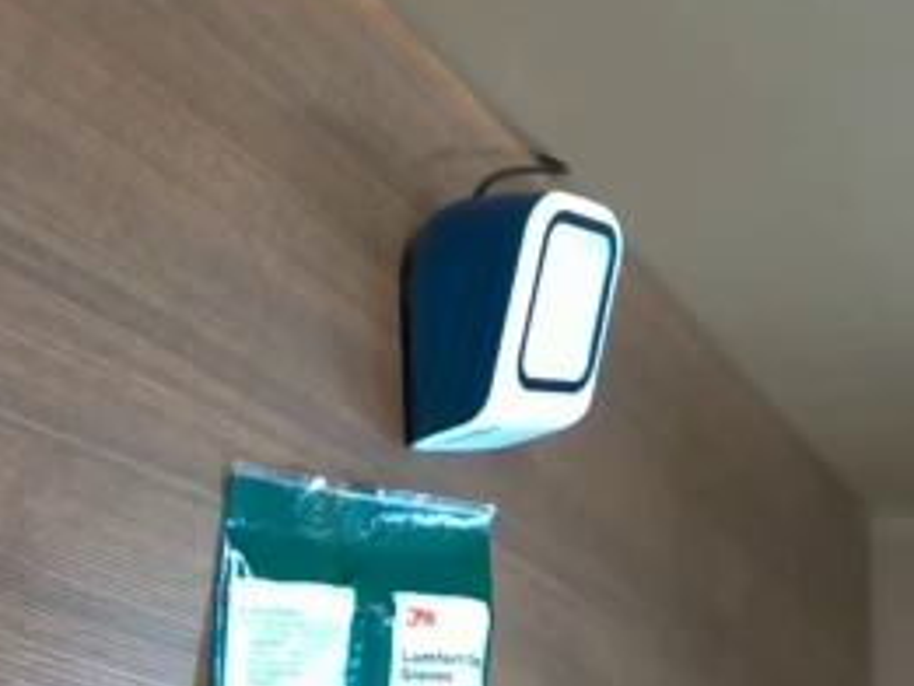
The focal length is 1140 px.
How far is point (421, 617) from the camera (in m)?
0.466
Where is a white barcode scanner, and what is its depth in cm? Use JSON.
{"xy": [516, 253], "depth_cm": 50.3}
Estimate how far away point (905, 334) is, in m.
0.808
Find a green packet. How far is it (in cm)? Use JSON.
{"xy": [351, 579], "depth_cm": 45.4}
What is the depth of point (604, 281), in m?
0.553
